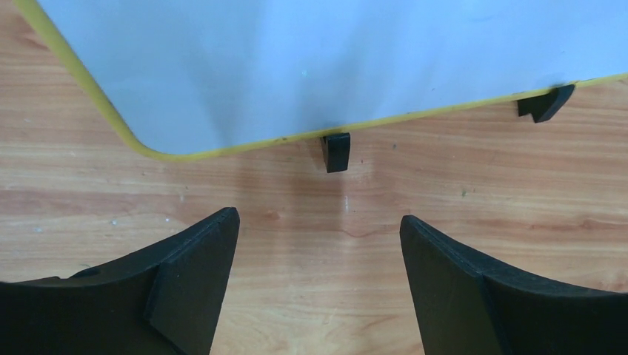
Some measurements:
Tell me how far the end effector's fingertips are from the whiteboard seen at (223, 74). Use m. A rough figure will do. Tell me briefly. Estimated at 0.08 metres.
